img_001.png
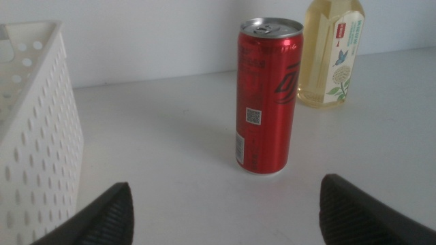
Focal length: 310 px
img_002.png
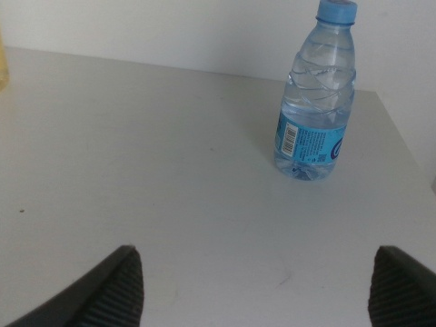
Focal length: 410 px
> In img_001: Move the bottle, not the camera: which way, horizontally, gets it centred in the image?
left
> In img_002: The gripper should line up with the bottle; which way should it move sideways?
right
